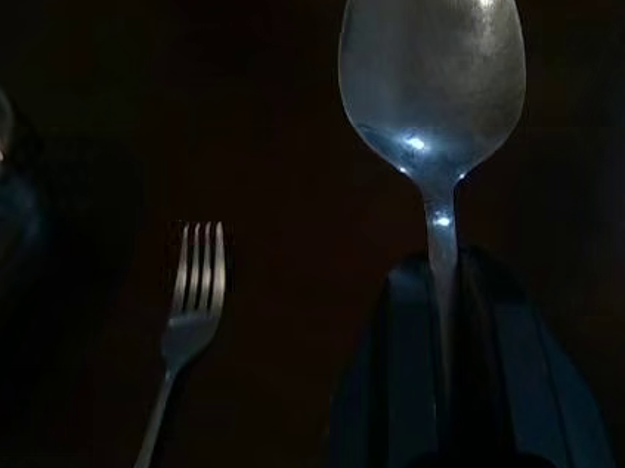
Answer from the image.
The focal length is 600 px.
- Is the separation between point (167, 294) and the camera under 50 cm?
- Yep
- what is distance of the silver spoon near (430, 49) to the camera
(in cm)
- 11.3 cm
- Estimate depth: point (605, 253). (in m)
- 0.187 m
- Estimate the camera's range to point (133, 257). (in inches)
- 9.9 in
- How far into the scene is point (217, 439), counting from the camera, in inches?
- 7.6 in
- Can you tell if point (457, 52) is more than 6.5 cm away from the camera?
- Yep
